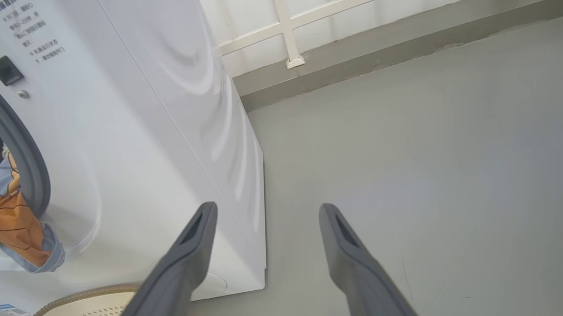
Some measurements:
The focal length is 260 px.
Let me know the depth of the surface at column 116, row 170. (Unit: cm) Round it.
Roughly 23 cm from the viewpoint.
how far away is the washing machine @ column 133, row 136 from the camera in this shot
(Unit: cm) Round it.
The depth is 21 cm.
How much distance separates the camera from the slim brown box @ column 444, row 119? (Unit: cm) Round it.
I'd need a view that shows the slim brown box, and this one doesn't.
